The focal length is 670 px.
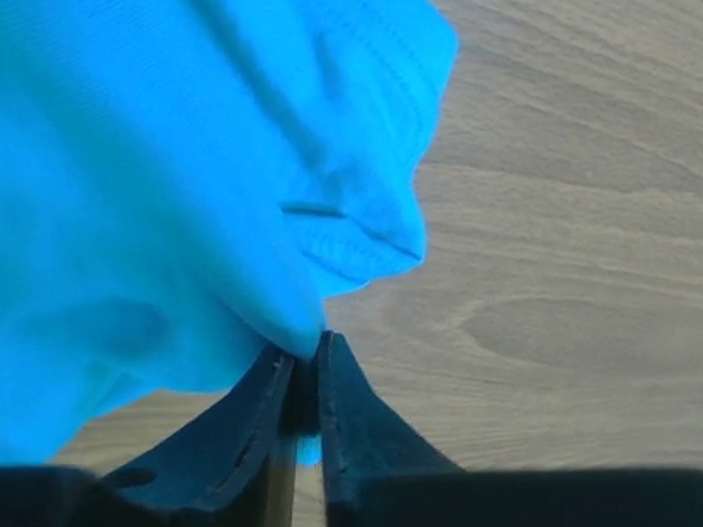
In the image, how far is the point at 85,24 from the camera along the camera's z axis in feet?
0.444

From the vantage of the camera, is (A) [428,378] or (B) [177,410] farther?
(A) [428,378]

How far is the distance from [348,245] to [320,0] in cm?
6.2

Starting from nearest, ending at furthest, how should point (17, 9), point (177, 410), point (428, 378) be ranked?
1. point (17, 9)
2. point (177, 410)
3. point (428, 378)

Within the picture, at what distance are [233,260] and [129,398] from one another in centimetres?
6.2

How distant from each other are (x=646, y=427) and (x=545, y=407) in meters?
0.066

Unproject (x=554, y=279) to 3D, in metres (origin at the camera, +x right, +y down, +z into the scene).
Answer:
(0.073, 0.006, 0.246)

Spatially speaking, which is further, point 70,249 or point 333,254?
point 333,254

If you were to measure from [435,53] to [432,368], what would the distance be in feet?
0.368

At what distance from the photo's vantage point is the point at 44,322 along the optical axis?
0.536 ft

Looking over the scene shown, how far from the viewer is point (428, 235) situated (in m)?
0.216

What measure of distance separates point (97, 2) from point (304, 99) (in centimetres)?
5.1

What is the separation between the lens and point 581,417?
285 mm

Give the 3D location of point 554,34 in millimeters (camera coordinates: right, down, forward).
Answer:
(61, -69, 203)

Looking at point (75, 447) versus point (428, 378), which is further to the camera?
point (428, 378)

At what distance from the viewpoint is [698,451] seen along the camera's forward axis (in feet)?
1.092

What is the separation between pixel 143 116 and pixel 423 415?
6.10 inches

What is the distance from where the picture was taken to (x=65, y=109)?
0.141 m

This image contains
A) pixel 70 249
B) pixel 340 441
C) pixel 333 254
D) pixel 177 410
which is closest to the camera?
pixel 340 441

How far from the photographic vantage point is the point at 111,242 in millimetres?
156

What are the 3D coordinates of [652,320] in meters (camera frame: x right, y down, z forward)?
(0.123, 0.023, 0.277)

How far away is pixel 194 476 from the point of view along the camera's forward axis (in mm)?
75

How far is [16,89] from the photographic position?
13.9 centimetres
